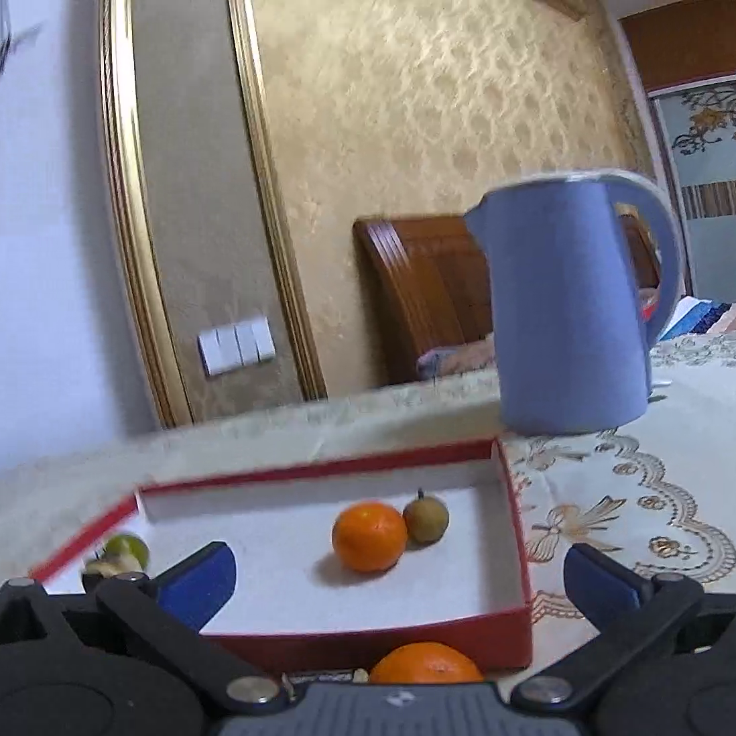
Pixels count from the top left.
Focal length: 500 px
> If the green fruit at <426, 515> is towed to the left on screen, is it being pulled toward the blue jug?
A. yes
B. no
B
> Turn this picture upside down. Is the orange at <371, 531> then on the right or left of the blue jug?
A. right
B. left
A
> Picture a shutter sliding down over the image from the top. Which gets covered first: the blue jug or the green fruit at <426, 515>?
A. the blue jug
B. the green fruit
A
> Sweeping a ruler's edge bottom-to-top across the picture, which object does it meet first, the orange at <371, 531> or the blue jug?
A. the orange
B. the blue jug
A
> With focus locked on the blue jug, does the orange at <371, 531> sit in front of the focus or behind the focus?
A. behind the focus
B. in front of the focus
B
